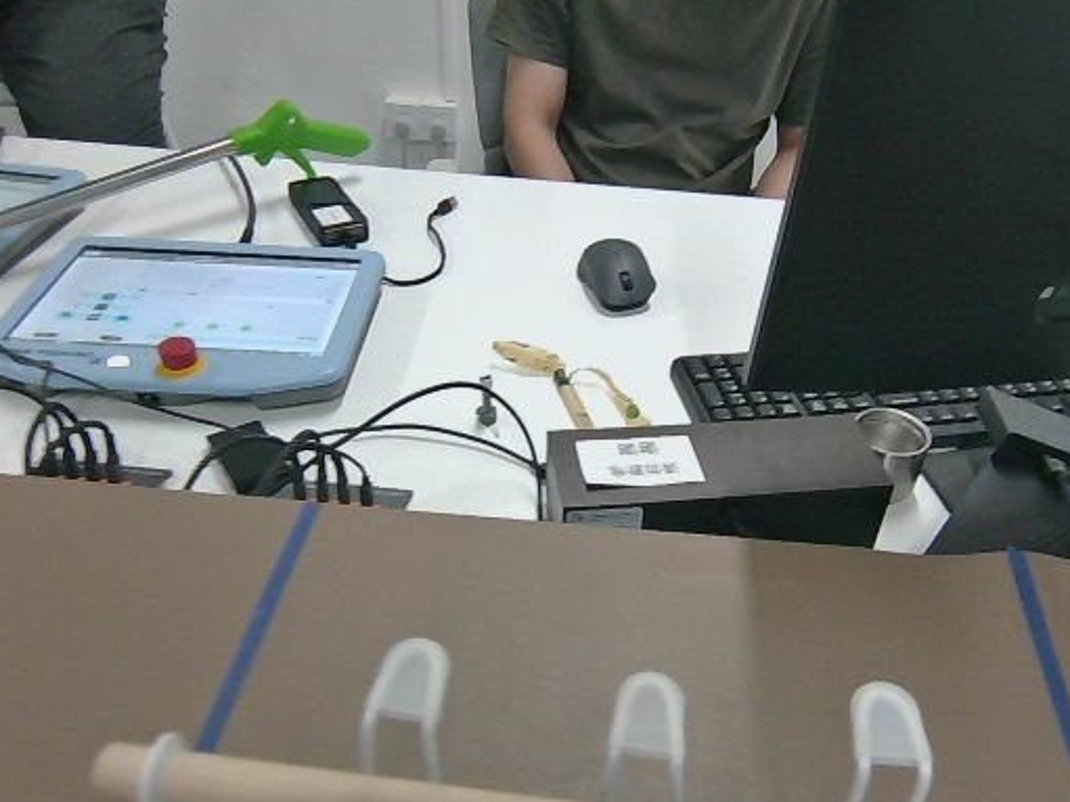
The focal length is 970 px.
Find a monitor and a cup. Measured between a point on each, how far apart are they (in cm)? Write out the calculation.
Monitor: at (1037, 128), depth ≈ 50.8 cm
Cup: at (897, 434), depth ≈ 73.8 cm
Offset across the image ≈ 15.7 cm
Depth offset = 73.8 - 50.8 = 23.0 cm
Total distance = √(offset across the image² + depth offset²) = √(15.7² + 23.0²) = 27.8 cm
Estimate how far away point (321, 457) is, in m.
0.63
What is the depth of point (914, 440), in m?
0.73
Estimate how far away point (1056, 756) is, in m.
0.45
